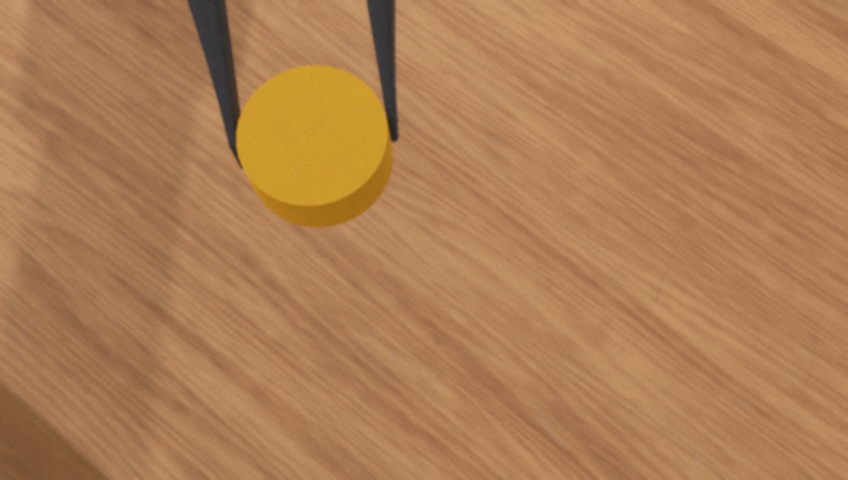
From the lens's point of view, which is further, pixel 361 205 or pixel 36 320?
pixel 36 320

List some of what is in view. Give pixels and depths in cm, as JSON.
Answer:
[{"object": "cylinder", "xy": [315, 145], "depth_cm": 36.6}]

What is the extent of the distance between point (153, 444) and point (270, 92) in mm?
249

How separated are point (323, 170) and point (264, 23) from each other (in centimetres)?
31.0

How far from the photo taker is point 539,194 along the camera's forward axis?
0.61 metres

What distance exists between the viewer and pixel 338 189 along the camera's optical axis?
36.1 centimetres

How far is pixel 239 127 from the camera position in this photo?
0.37m

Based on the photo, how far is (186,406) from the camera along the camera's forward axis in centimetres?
57.0

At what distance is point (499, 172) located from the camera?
24.29 inches

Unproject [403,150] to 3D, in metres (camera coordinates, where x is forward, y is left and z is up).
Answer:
(0.622, 0.010, 0.046)

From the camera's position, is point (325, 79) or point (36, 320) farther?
point (36, 320)

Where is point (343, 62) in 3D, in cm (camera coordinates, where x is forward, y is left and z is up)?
(64.3, 4.3, 9.4)

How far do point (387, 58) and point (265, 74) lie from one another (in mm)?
277

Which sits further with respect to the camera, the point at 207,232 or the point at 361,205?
the point at 207,232

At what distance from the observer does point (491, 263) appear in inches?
23.51

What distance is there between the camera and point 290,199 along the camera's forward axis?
36.1 cm

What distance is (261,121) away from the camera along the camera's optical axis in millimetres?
370

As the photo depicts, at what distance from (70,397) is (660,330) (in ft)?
0.92
